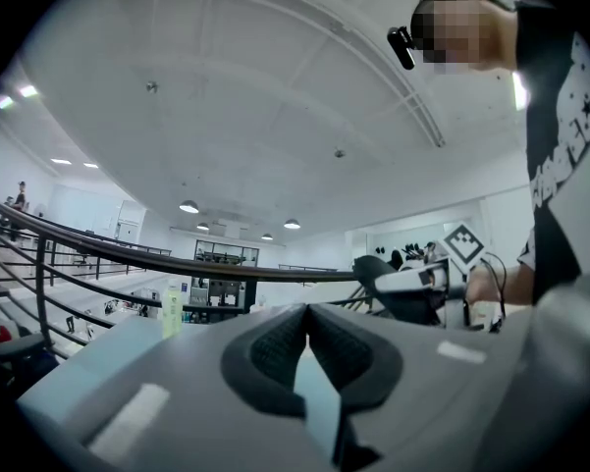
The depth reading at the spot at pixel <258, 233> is 6.64 m.
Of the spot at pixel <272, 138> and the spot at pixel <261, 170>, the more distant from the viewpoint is the spot at pixel <261, 170>.
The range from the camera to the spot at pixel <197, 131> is 2.47 m.
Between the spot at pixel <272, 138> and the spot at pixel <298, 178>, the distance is 1.48 m.
